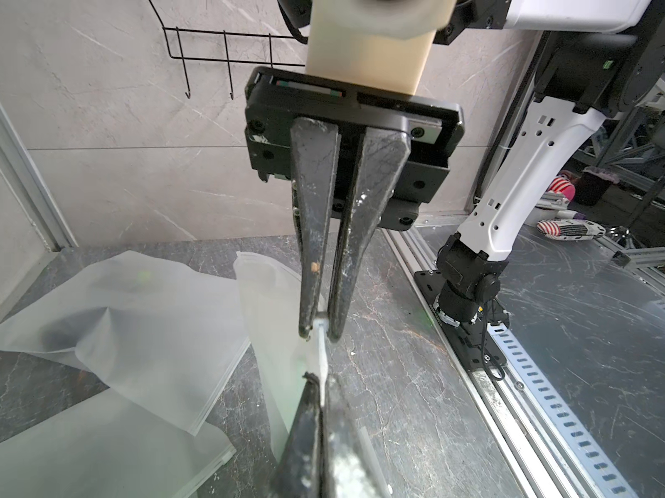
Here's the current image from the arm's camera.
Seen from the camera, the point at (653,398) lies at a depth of 0.442 m.
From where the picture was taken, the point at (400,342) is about 0.472 m away.
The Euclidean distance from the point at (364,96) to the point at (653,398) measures 0.624 m.
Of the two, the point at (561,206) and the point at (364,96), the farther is the point at (561,206).
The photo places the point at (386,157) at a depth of 0.109 m.
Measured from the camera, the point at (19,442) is 0.286 m away.
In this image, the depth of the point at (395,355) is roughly 0.454 m.
